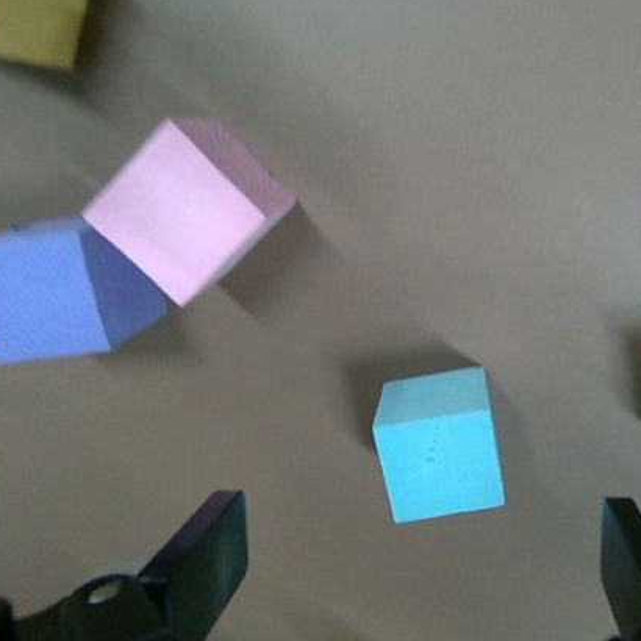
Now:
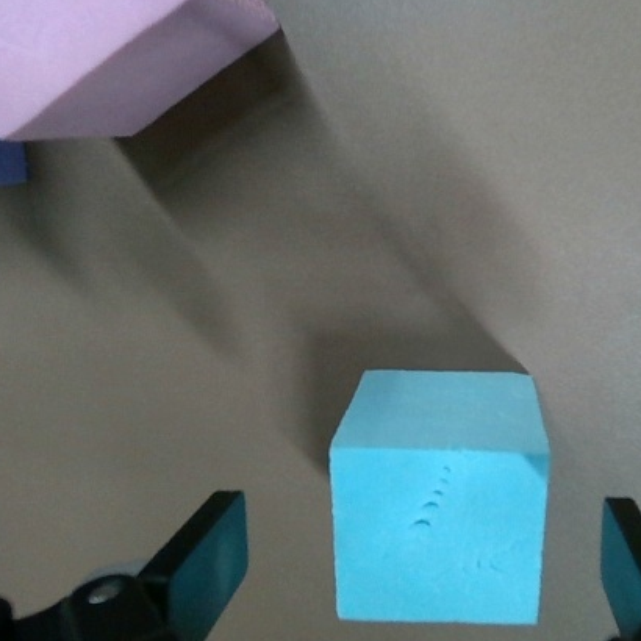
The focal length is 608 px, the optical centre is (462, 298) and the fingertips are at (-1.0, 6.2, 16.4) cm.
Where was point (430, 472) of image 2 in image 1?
[428, 431]
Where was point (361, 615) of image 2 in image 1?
[408, 518]
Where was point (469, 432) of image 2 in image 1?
[448, 405]
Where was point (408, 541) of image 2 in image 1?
[425, 472]
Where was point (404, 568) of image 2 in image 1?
[425, 487]
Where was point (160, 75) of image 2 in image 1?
[243, 249]
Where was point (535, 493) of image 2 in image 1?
[488, 431]
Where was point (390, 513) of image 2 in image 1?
[412, 458]
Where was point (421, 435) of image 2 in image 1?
[421, 412]
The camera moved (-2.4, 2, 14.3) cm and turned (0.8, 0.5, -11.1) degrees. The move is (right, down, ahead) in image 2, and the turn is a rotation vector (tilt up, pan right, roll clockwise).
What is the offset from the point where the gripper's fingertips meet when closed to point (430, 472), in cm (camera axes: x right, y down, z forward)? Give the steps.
Match in image 1: (428, 431)
Lens distortion: small
Without the rotation = (428, 431) rotated by (-0.8, -0.5, 11.1) degrees = (397, 430)
Parallax in y = 430 − 472 = -42 px
Pixels from centre = 430 − 298 = 132 px
Depth = (focal length × move down − pixels from centre × move ahead) ÷ parallax = (608 × 2 − 132 × 14.3) ÷ (-42) = (1216 − 1887.6) ÷ (-42) = -671.6 ÷ (-42) = 16.0 cm
Right of the camera = (x − centre x) × depth ÷ focal length = (430 − 462) × 16.0 ÷ 608 = -0.8 cm
Down from the camera = (y − centre y) × depth ÷ focal length = (472 − 298) × 16.0 ÷ 608 = 4.6 cm
Offset = (right, down, depth) − fingertips = (-0.8, 4.6, 16.0) − (-1.0, 6.2, 16.4) = (0.2, -1.6, -0.4) cm
Is that point where the fingertips would close? maybe
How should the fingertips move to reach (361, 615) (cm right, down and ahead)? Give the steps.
Match in image 1: (408, 518)
Lens distortion: small
Without the rotation = (408, 518) rotated by (-0.8, -0.5, 11.1) degrees = (360, 513)
Parallax in y = 513 − 615 = -102 px
Pixels from centre = 513 − 298 = 215 px
Depth = (focal length × move down − pixels from centre × move ahead) ÷ parallax = (608 × 2 − 215 × 14.3) ÷ (-102) = (1216 − 3074.5) ÷ (-102) = -1858.5 ÷ (-102) = 18.2 cm
Right of the camera = (x − centre x) × depth ÷ focal length = (361 − 462) × 18.2 ÷ 608 = -3.0 cm
Down from the camera = (y − centre y) × depth ÷ focal length = (615 − 298) × 18.2 ÷ 608 = 9.5 cm
Offset = (right, down, depth) − fingertips = (-3.0, 9.5, 18.2) − (-1.0, 6.2, 16.4) = (-2.0, 3.3, 1.8) cm
Is that point where the fingertips would close? no
